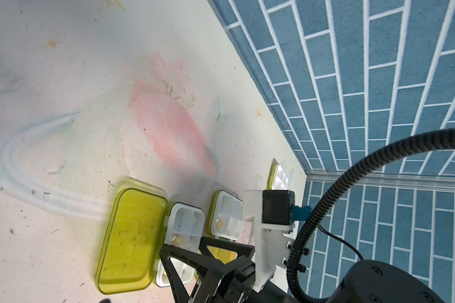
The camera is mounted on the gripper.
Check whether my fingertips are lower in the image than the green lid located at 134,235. yes
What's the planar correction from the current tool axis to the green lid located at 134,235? left: 2.7 in, down: 2.8 in
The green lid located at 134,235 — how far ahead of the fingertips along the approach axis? 4.8 in
